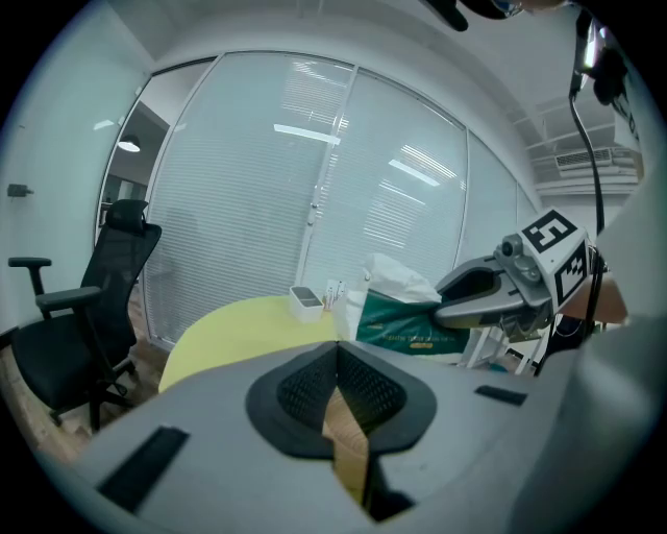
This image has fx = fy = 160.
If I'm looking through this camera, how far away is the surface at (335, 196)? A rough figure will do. 31 inches
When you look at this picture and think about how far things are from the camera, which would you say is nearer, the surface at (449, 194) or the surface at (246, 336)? the surface at (246, 336)
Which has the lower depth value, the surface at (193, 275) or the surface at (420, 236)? the surface at (193, 275)
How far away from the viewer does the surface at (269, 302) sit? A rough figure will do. 23 inches
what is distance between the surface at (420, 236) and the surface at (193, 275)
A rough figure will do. 54 inches
